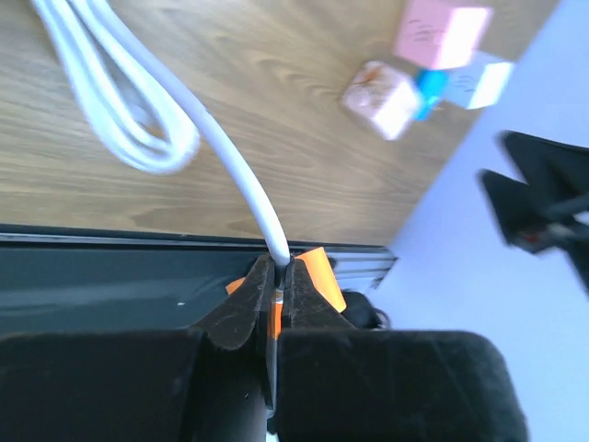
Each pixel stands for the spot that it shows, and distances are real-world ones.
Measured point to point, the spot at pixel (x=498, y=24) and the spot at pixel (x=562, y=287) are 42.1 centimetres apart.
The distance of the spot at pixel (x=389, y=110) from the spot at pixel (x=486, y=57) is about 19.5 centimetres.
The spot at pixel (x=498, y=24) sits 50.1 centimetres from the camera.
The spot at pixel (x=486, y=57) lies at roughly 45.5 centimetres from the camera.
